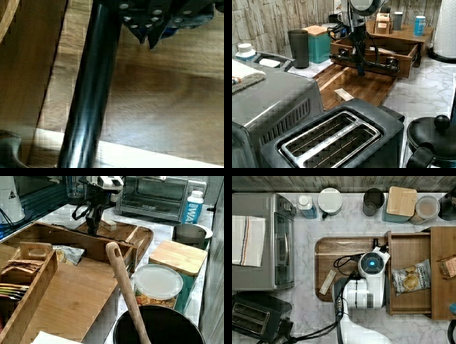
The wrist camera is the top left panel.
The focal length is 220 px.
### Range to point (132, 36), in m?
0.207 meters

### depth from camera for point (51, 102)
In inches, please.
7.8 inches

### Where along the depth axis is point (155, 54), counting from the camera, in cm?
20.3 centimeters

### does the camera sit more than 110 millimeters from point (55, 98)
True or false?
true

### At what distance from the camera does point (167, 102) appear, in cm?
19.3 centimeters

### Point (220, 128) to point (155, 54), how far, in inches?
3.3 inches

